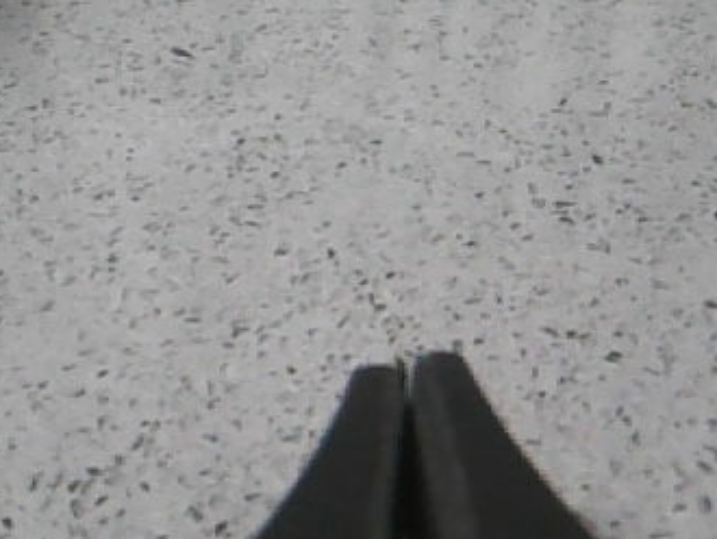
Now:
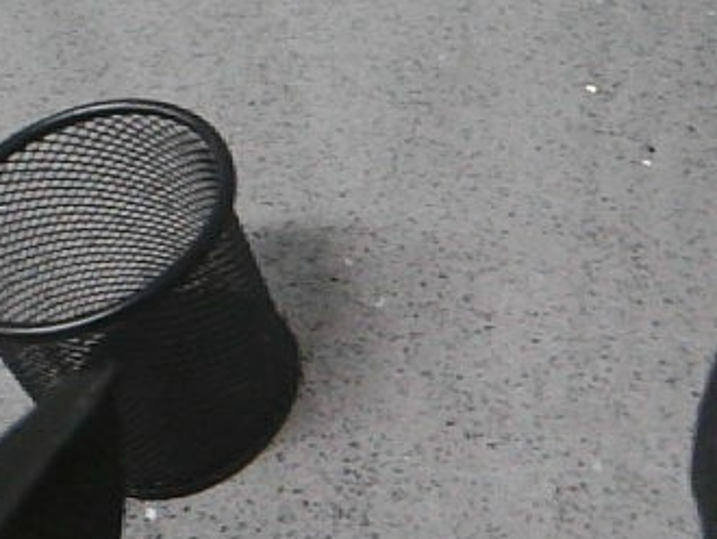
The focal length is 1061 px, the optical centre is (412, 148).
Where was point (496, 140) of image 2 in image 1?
out of view
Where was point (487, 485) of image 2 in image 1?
[138, 137]
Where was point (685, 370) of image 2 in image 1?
[435, 38]
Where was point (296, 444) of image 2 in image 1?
out of view
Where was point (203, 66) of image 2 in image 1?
out of view
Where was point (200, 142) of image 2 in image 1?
out of view
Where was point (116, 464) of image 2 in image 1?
on the gripper
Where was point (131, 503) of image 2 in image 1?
on the gripper
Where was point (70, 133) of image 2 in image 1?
out of view
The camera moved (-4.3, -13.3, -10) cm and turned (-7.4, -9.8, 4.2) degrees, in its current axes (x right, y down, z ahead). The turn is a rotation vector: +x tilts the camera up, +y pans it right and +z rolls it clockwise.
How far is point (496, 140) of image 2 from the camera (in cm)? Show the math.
Match in image 1: out of view, so can't triangulate
Estimated depth ~ 43.7 cm
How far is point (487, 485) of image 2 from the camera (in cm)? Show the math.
Match in image 1: (138, 137)
Lens distortion: small
With the camera's turn undone = (138, 137) rotated by (7.4, 9.8, -4.2) degrees = (319, 14)
Parallax in y = 14 - 485 = -471 px
Pixels from centre = 14 - 148 = -134 px
Depth = (focal length * move down - pixels from centre * move ahead) / parallax = (1061 * (-13.3) - (-134) * (-10)) / (-471) = (-14111.3 - 1340) / (-471) = -15451.3 / (-471) = 32.8 cm
